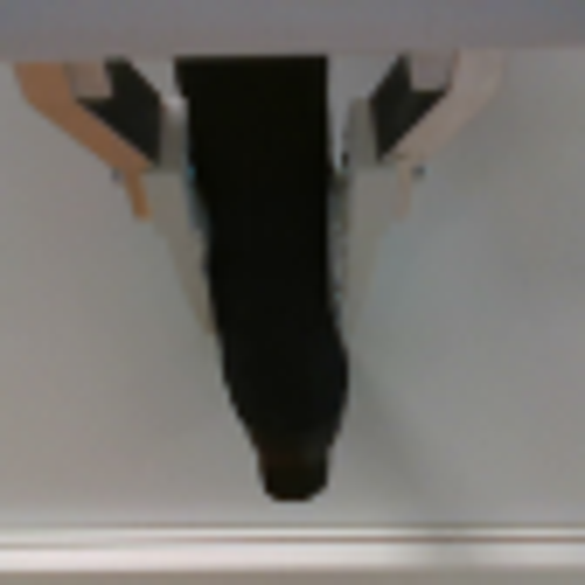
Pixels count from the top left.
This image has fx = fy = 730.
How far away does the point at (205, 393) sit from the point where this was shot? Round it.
About 0.27 meters.

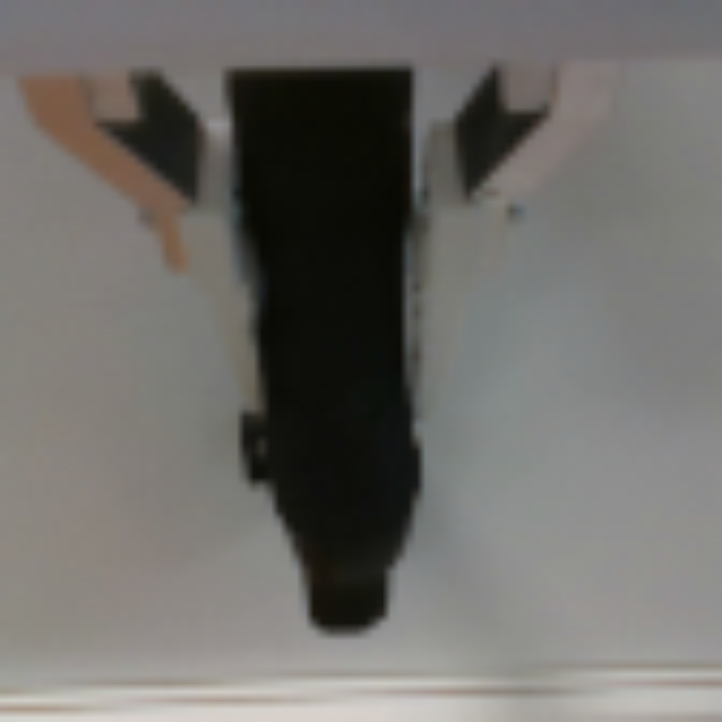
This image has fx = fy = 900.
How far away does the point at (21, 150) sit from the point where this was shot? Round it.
About 0.21 meters.

